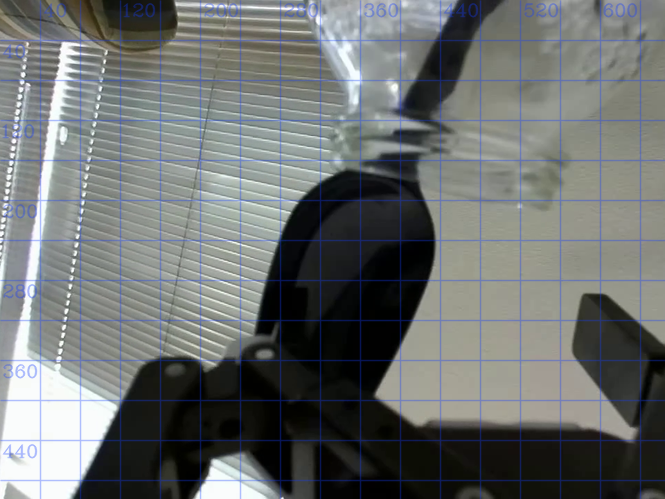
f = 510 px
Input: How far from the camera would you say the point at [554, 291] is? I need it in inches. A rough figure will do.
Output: 29 inches
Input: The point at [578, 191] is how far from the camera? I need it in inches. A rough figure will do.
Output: 28 inches
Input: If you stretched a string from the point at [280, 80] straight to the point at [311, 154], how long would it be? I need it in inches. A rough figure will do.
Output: 7 inches
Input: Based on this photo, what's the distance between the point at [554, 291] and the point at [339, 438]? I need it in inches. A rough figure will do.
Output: 29 inches
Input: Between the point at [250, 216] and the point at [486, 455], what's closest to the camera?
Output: the point at [486, 455]
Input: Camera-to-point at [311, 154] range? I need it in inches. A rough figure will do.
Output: 39 inches
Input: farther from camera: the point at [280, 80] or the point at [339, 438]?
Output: the point at [280, 80]
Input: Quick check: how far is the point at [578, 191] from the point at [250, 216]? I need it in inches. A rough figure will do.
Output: 25 inches
